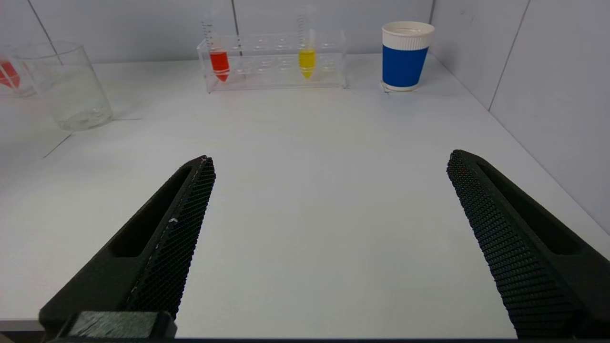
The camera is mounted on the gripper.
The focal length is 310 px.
How much length does the blue-and-white cup @ 407,35 have?
107mm
For a two-finger grasp, how wide is the blue-and-white cup @ 407,35?
63mm
